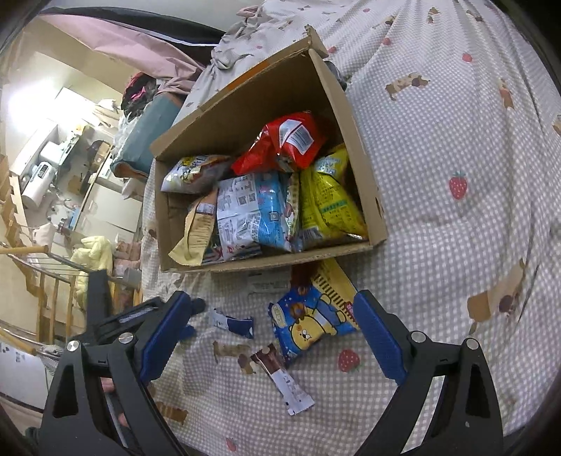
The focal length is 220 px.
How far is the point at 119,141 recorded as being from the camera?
759mm

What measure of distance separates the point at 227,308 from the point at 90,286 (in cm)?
18.6

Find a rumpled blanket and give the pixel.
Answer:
[245, 32]

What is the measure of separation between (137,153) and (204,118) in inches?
17.04

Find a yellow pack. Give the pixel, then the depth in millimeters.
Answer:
(333, 280), 181 millimeters

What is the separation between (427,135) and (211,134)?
0.278 m

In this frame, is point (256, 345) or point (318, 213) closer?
point (318, 213)

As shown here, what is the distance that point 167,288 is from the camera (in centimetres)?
42.3

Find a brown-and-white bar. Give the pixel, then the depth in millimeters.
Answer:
(284,378), 198 millimeters

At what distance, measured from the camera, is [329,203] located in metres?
0.187

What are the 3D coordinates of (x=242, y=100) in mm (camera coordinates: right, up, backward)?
(-34, 150, -210)

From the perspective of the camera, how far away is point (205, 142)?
28.6 cm

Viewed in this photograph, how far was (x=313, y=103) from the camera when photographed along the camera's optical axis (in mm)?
227

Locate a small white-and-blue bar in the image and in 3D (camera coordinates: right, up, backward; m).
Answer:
(233,321), at (-0.049, -0.112, -0.258)

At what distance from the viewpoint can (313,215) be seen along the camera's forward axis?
8.30 inches

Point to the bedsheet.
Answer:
(456,245)

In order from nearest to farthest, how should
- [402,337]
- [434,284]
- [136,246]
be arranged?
[402,337] → [434,284] → [136,246]

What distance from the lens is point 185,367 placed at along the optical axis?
0.286 metres

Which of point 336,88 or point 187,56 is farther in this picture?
point 187,56

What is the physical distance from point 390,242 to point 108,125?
11.096 feet

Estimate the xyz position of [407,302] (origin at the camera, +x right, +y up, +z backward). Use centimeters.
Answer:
(11.8, -6.0, -15.4)

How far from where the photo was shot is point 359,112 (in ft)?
0.840

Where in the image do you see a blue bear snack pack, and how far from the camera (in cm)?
(309, 322), 18.2 cm
